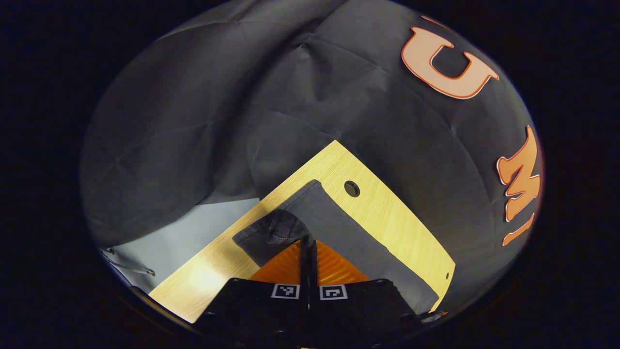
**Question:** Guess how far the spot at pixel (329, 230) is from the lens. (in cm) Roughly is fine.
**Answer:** 32 centimetres.

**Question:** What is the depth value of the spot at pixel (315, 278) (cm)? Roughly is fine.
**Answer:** 8 centimetres.

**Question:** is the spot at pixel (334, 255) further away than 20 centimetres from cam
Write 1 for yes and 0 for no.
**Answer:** 0

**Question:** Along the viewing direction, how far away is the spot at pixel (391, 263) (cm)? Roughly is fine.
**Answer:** 32 centimetres.

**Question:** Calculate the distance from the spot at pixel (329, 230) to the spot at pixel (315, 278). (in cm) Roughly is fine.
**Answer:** 25 centimetres.

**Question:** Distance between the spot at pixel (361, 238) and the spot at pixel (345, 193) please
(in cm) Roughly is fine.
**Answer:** 14 centimetres.

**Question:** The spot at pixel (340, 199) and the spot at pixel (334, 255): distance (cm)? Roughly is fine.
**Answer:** 28 centimetres.

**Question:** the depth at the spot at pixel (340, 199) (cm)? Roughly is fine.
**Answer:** 38 centimetres.

